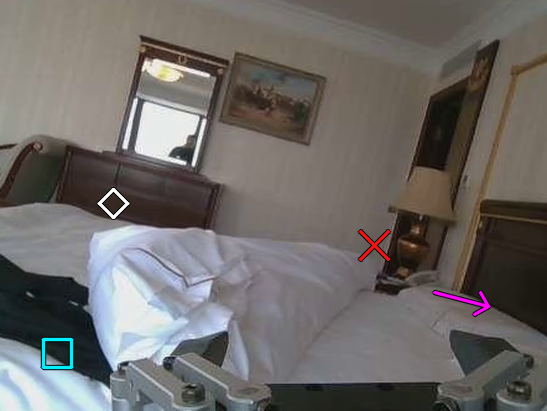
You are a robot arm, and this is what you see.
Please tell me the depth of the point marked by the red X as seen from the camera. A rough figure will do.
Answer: 4.1 m
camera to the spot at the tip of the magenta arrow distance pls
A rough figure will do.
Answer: 2.1 m
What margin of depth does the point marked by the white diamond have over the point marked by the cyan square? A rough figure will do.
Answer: 2.9 m
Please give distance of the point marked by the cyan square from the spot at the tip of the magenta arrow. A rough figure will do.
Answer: 1.8 m
